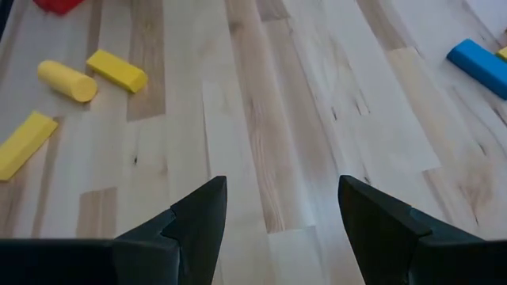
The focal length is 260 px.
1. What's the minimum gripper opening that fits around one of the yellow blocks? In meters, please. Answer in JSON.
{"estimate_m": 0.029}
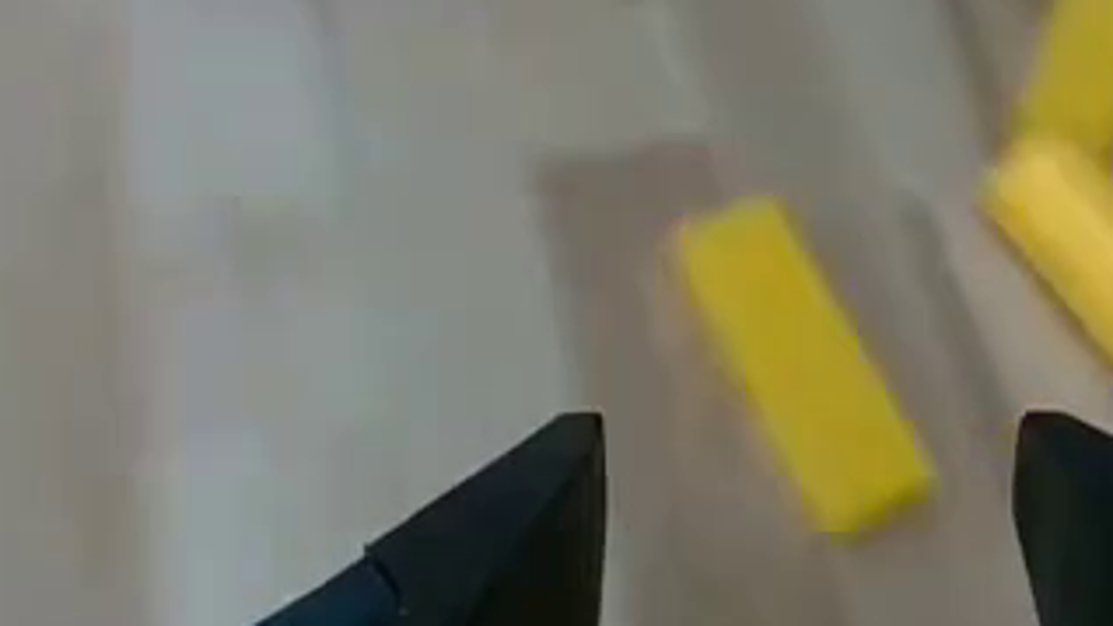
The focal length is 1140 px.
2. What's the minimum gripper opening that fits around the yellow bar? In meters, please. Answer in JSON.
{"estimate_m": 0.029}
